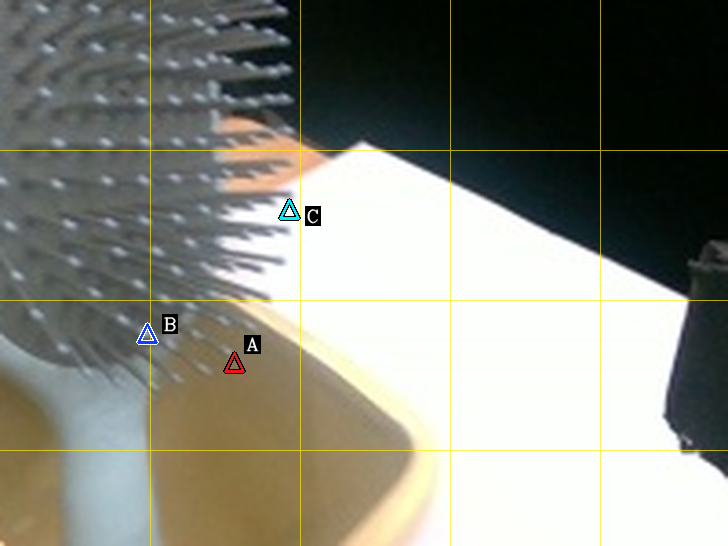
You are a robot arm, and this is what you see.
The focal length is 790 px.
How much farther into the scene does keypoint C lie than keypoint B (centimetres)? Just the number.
27.1
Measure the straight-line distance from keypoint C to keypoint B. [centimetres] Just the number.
27.5
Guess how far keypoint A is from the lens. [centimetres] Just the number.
18.1
